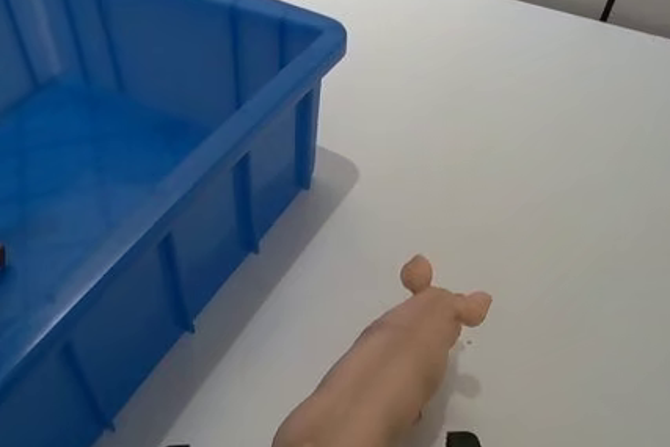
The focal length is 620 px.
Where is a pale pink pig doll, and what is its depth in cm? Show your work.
Position in the image: (375, 392)
Edges: (327, 375), (412, 428)
Size in pixels = √((412 - 327)² + (428 - 375)²) = 100 px
Actual size ≈ 2.8 cm
Depth = focal length · actual size / size in pixels = 620 · 2.8 / 100 = 17.4 cm
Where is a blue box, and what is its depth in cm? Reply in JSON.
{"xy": [195, 237], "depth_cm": 20.8}
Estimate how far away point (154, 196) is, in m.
0.182
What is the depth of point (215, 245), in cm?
22.6
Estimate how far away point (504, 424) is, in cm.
21.4
